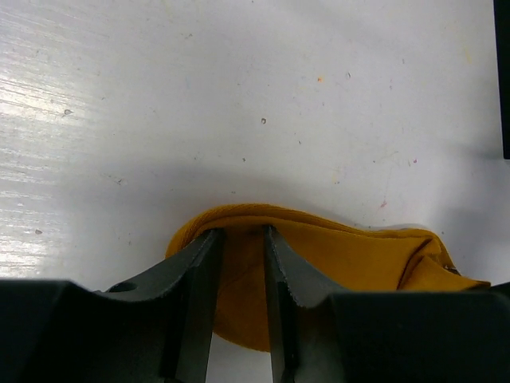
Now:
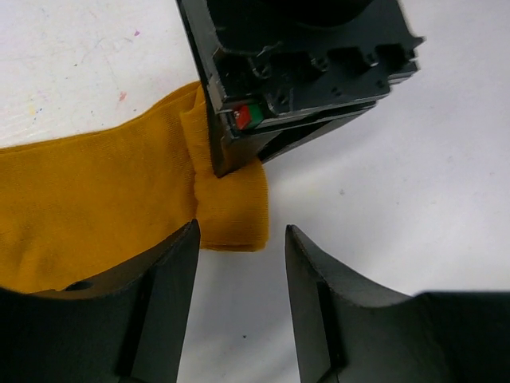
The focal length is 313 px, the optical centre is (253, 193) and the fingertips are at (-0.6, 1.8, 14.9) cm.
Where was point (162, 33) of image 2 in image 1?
[426, 171]
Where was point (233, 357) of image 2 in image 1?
out of view
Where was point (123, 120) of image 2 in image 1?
[374, 223]
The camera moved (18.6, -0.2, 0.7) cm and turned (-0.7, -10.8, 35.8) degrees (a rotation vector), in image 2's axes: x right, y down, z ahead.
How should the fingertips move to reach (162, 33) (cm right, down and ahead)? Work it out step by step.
In image 1: (426, 171)
Lens distortion: small
Without the rotation = (426, 171) rotated by (0.7, 10.8, -35.8) degrees = (454, 36)
Disparity in x = 454 − 162 = 292 px
Pixels from centre = 454 − 253 = 201 px
Depth = (focal length × move right − pixels from centre × move ahead) ÷ disparity = (313 × 18.6 − 201 × 0.7) ÷ 292 = (5821.8 − 140.7) ÷ 292 = 5681.1 ÷ 292 = 19.5 cm
Right of the camera = (x − centre x) × depth ÷ focal length = (162 − 253) × 19.5 ÷ 313 = -5.7 cm
Down from the camera = (y − centre y) × depth ÷ focal length = (33 − 193) × 19.5 ÷ 313 = -10.0 cm
Offset = (right, down, depth) − fingertips = (-5.7, -10.0, 19.5) − (-0.6, 1.8, 14.9) = (-5.1, -11.8, 4.6) cm
Would closing now pinch that exact spot? no
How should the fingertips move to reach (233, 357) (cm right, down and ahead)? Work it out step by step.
In image 1: out of view, so can't triangulate
Depth by eye ≈ 18.0 cm
Right of the camera = (x − centre x) × depth ÷ focal length = (233 − 253) × 18.0 ÷ 313 = -1.2 cm
Down from the camera = (y − centre y) × depth ÷ focal length = (357 − 193) × 18.0 ÷ 313 = 9.4 cm
Offset = (right, down, depth) − fingertips = (-1.2, 9.4, 18.0) − (-0.6, 1.8, 14.9) = (-0.6, 7.6, 3.1) cm
Would closing now pinch that exact spot? no
